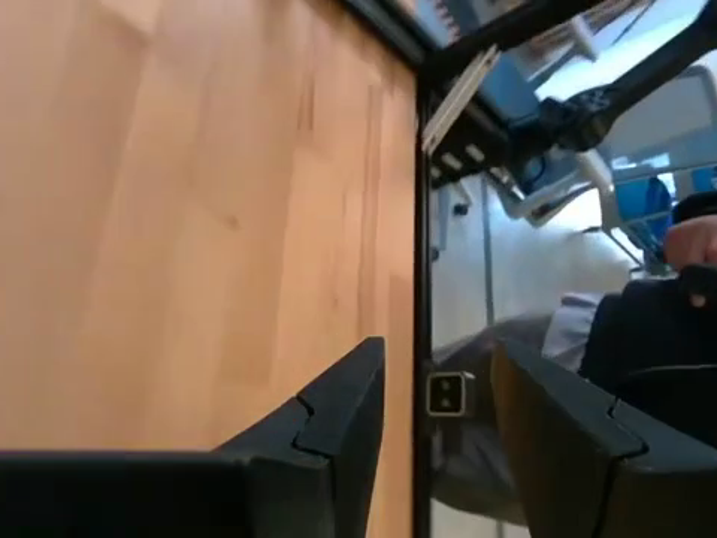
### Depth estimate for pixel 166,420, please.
That's 31.7cm.

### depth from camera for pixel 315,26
Pixel 315,26 sits about 51.8cm away.

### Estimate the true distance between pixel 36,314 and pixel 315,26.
I'd say 39.3cm.

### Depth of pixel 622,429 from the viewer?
Looks like 6.2cm.

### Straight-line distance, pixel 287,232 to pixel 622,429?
It's about 38.2cm.

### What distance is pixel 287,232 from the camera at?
About 42.8cm.

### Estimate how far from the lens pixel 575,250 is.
About 279.4cm.

